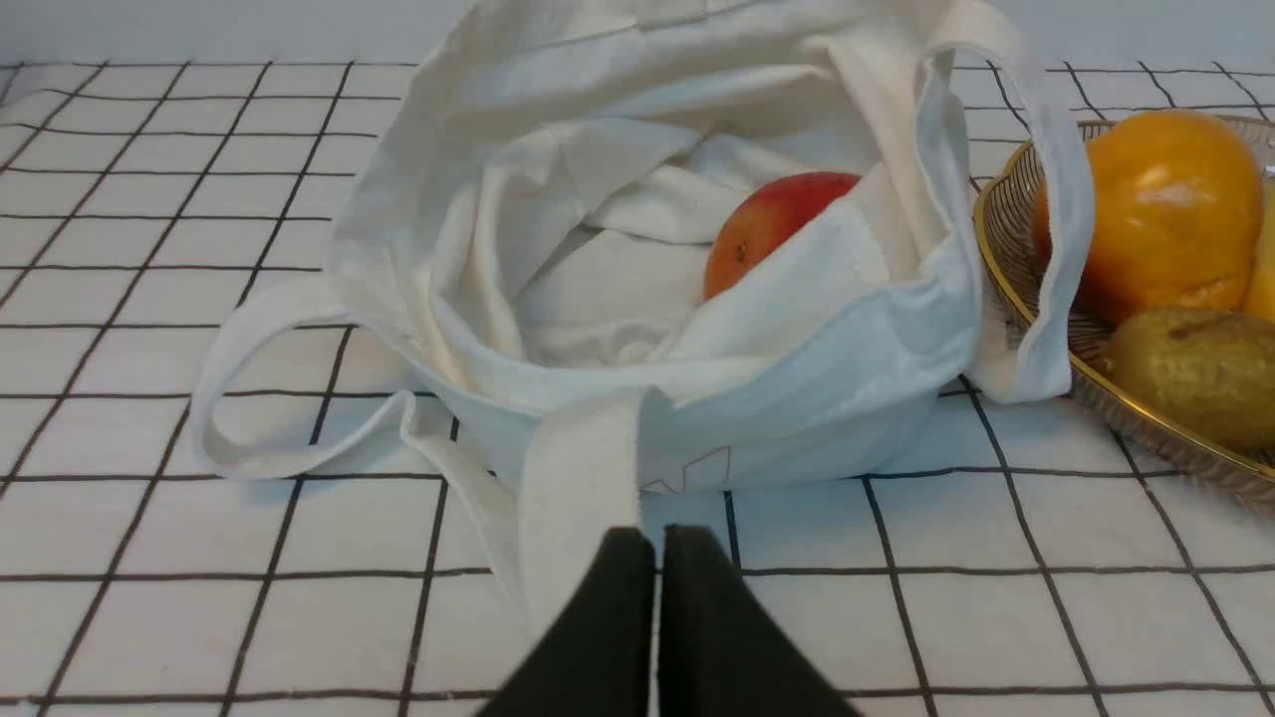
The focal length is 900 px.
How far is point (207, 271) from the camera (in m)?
0.371
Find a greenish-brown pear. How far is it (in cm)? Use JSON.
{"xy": [1196, 373], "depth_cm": 28.9}
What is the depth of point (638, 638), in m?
0.087
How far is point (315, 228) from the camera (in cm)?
39.8
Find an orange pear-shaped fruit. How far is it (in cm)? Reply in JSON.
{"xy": [1160, 215], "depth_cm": 32.5}
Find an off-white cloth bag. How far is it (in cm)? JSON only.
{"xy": [637, 269], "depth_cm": 36.6}
